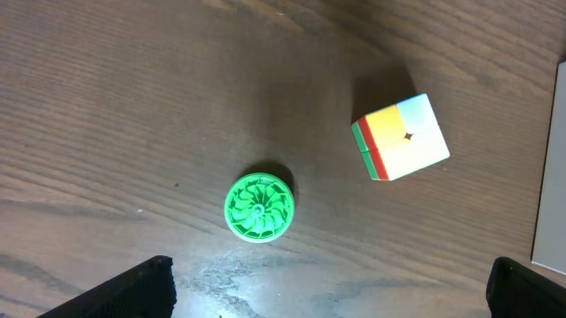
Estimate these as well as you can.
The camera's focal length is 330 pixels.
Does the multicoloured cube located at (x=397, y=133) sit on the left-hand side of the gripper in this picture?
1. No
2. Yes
1. No

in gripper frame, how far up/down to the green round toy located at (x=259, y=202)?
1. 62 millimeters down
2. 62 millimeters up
1. 62 millimeters down

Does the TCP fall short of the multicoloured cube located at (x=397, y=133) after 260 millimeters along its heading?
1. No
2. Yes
1. No

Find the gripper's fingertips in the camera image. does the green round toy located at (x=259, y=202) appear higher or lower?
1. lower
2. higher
2. higher

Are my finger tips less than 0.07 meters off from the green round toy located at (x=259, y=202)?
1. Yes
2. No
2. No

